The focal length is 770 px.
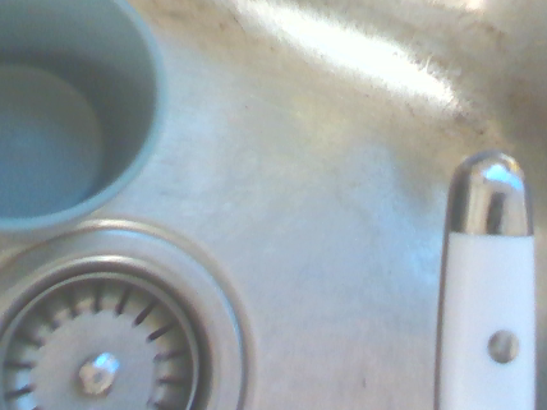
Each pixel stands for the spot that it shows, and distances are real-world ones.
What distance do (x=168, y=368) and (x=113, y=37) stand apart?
0.136m

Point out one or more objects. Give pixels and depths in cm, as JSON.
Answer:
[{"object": "round drain", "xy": [97, 368], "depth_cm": 31.8}, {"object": "teal mug", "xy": [8, 92], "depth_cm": 32.3}]

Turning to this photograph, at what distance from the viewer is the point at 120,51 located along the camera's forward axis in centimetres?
29.1

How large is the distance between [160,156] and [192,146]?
15mm

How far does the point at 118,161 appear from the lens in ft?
1.036

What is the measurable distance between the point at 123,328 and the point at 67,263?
0.116ft

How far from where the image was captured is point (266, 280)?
1.115ft

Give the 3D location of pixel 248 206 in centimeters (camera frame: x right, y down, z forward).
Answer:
(-1.1, 0.1, 34.4)

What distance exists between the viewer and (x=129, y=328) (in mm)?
324

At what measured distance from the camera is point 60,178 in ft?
1.061

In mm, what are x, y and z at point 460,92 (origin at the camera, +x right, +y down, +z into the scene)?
(93, -56, 382)

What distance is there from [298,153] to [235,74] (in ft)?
0.153

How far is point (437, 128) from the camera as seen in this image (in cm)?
37.8

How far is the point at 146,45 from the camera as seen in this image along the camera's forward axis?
0.271m

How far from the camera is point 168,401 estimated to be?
324 mm
